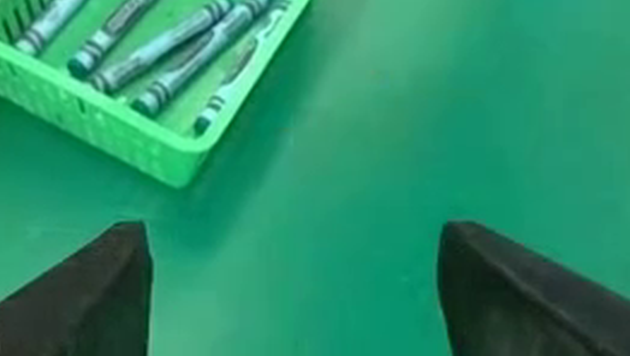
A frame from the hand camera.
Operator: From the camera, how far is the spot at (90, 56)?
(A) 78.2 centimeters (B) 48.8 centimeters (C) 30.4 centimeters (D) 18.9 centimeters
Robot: (C) 30.4 centimeters
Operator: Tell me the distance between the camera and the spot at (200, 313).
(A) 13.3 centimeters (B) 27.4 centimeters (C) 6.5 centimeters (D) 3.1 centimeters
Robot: (B) 27.4 centimeters
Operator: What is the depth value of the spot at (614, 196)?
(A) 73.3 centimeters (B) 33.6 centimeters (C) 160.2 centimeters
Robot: (B) 33.6 centimeters
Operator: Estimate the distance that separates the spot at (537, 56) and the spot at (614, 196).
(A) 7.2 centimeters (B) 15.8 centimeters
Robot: (A) 7.2 centimeters
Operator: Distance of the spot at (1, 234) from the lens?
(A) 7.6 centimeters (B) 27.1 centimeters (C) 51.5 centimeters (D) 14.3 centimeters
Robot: (B) 27.1 centimeters
